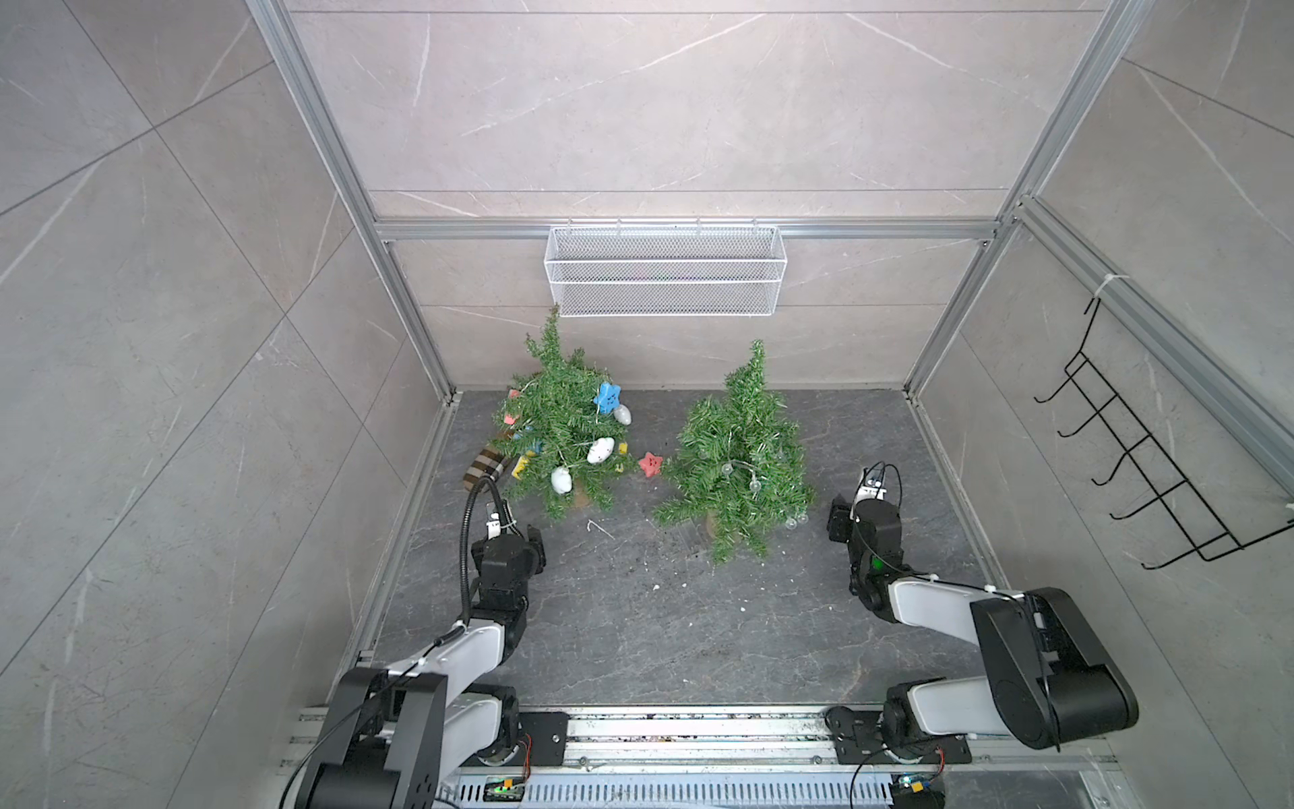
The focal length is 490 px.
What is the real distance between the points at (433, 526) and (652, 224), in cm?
73.1
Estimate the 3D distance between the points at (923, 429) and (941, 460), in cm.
9.5
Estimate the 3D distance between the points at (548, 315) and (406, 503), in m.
0.64
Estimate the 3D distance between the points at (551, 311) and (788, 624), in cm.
66.2
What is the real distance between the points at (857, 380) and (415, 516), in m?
1.10
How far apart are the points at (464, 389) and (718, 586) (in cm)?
80.1
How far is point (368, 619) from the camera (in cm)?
92.3
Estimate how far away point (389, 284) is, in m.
1.00
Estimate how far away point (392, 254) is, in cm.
98.2
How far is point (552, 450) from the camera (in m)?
0.83
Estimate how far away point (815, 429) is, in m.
1.15
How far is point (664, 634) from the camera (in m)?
0.85
